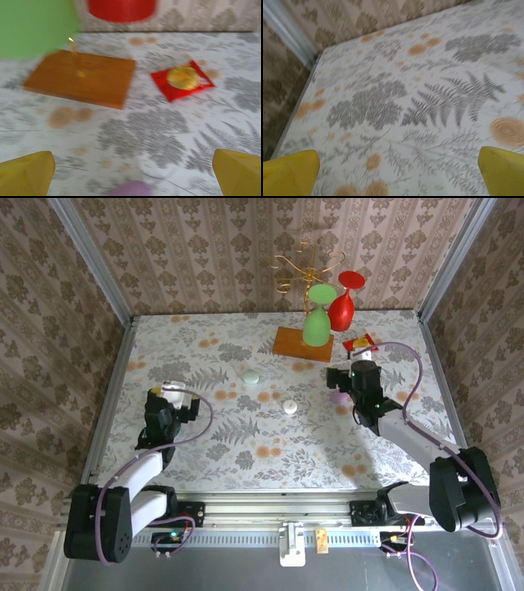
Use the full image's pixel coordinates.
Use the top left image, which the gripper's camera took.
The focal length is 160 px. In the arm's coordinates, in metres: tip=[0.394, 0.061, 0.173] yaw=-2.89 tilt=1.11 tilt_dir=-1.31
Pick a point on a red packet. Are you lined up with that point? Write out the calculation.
Red packet: pixel (182, 79)
Spot straight below the gripper: (135, 192)
Error right in the picture ≈ 0.098 m
Error up in the picture ≈ 0.193 m
Picture right, in the arm's axes = (cos(yaw), sin(yaw)) = (cos(-2.89), sin(-2.89)) = (-0.969, -0.249)
Picture up, in the arm's axes = (-sin(yaw), cos(yaw)) = (0.249, -0.969)
Move = error right * picture right + error up * picture up = 0.098 * (-0.969, -0.249) + 0.193 * (0.249, -0.969) = (-0.047, -0.211) m
Goal = tip + move = (0.394, 0.061) + (-0.047, -0.211) = (0.347, -0.150) m
Distance to move = sqrt((-0.047)^2 + (-0.211)^2) = 0.216 m
Lined up (within 0.02 m)? 0.216 >= 0.02, so no
